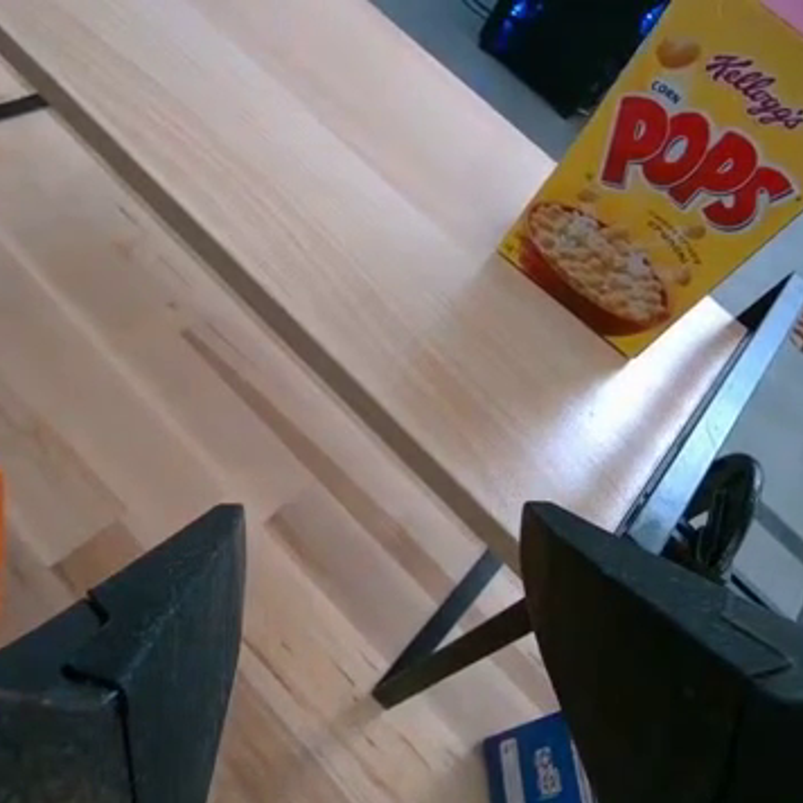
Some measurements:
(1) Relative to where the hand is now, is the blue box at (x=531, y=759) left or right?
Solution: Right.
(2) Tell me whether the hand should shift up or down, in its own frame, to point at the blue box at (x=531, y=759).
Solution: Down.
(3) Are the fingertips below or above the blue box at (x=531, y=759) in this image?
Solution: Above.
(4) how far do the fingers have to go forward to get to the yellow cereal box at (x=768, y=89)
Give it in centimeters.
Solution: 14 centimeters.
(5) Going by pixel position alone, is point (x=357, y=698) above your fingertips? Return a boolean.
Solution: False.
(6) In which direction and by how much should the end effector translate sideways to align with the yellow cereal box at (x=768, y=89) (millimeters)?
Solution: 123 millimeters right.
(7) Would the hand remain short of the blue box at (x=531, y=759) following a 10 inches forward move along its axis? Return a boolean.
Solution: False
